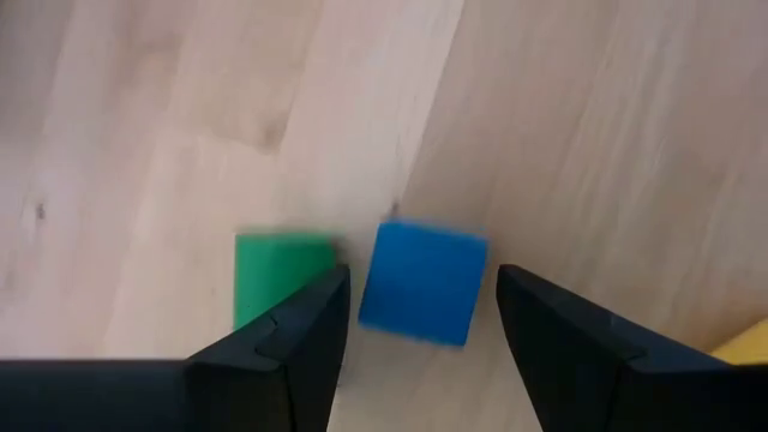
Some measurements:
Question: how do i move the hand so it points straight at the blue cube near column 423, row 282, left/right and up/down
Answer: left by 1 millimeter, up by 6 millimeters

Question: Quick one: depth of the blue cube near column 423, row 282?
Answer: 101 millimeters

